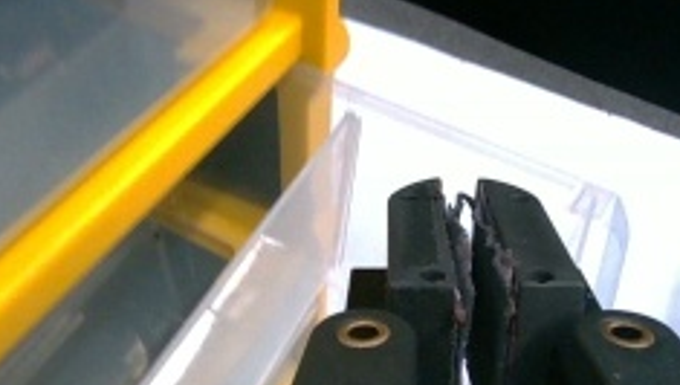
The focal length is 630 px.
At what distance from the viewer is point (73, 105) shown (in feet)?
0.389

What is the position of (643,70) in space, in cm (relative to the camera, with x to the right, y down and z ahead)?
(66.1, -26.5, 131.6)

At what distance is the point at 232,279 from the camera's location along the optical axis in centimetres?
13.4

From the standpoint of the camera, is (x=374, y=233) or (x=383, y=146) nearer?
(x=383, y=146)

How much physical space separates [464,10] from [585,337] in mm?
1487

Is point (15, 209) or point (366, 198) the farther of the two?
point (366, 198)

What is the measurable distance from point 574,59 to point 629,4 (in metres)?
0.184

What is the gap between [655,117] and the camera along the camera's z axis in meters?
1.361

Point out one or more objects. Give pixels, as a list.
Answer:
- open clear drawer [481, 157]

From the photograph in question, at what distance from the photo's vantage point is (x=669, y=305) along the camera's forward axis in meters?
0.362

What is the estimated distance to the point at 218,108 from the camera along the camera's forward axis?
146 mm

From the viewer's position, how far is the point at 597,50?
1348 mm

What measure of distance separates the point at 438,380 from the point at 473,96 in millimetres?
432

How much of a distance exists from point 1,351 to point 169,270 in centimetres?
16.4

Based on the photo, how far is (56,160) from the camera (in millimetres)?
118

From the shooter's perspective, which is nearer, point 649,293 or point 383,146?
point 383,146

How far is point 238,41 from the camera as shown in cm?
15.5

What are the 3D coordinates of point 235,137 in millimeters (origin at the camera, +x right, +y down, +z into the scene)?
(-35, -19, 219)
